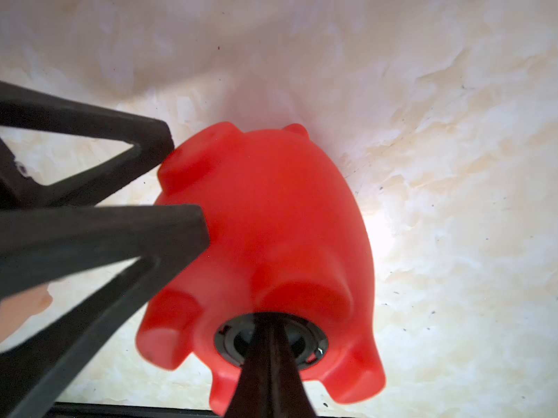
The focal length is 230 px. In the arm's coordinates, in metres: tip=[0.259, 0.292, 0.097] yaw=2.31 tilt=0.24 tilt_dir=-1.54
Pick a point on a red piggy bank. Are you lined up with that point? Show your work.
Red piggy bank: pixel (288, 260)
Spot straight below the gripper: (292, 235)
Error right in the picture: about 0.007 m
Error up in the picture: about 0.041 m (measured in the arm's xy plane; from this camera angle, the point appears below the landing spot)
Picture right, in the arm's axes = (cos(yaw), sin(yaw)) = (cos(2.31), sin(2.31)) = (-0.674, 0.739)
Picture up, in the arm's axes = (-sin(yaw), cos(yaw)) = (-0.739, -0.674)
Move = error right * picture right + error up * picture up = 0.007 * (-0.674, 0.739) + 0.041 * (-0.739, -0.674) = (-0.035, -0.022) m
New position = tip + move = (0.259, 0.292) + (-0.035, -0.022) = (0.224, 0.270) m
Distance to move = sqrt((-0.035)^2 + (-0.022)^2) = 0.041 m
Lined up (within 0.02 m)? 0.041 >= 0.02, so no
